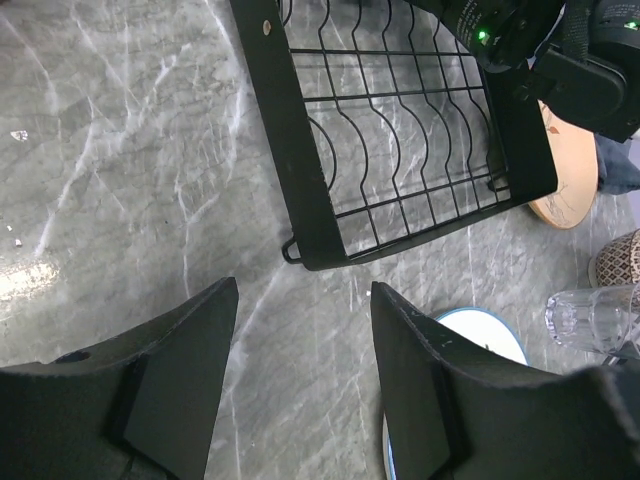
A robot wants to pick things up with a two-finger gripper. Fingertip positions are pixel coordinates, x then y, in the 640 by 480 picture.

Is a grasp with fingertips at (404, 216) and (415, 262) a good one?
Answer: Yes

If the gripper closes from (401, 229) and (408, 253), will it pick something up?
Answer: Yes

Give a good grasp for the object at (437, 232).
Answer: [[403, 224], [411, 256]]

